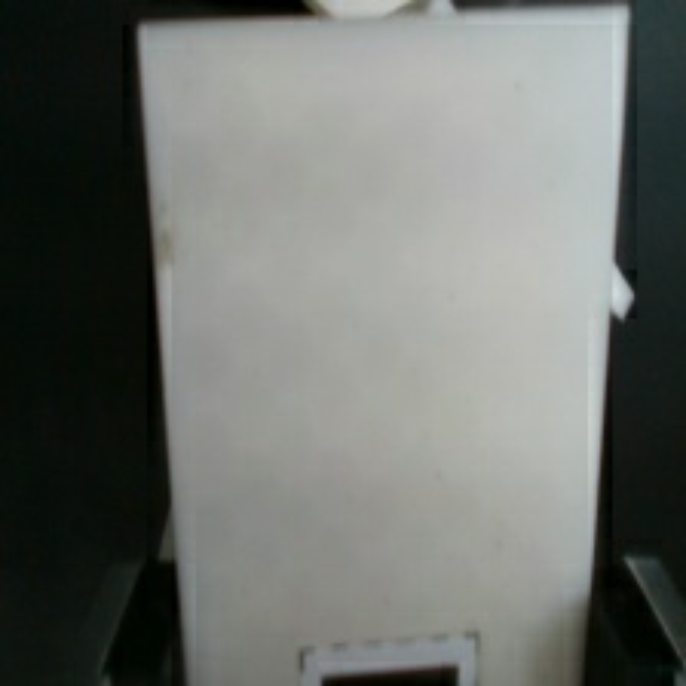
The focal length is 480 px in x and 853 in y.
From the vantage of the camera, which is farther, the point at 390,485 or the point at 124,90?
the point at 124,90

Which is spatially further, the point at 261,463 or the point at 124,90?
the point at 124,90

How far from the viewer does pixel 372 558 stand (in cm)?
6.9

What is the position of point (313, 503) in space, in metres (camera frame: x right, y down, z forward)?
(-0.005, 0.013, 0.068)

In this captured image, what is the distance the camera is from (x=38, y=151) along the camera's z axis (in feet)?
0.67

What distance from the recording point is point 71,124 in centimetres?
20.4

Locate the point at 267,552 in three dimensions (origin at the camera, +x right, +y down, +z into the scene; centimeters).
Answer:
(-1.1, 1.7, 6.8)

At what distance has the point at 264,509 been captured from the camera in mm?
67

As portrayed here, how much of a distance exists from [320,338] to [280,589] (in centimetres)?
2.2

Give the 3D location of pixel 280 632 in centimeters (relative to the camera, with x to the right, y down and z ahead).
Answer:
(-1.0, 2.4, 7.0)

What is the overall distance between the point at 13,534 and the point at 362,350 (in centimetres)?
23.3

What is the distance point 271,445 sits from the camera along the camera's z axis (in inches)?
2.60

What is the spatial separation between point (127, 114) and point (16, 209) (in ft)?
0.17

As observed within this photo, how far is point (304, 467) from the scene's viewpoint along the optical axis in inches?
2.63

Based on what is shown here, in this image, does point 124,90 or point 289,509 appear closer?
point 289,509

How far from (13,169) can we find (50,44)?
0.113ft

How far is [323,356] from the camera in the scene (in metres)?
0.07

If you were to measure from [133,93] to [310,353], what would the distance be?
0.572ft

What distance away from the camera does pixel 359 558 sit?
6.9 centimetres

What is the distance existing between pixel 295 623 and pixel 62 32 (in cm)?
19.3

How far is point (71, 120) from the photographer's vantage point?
204 mm
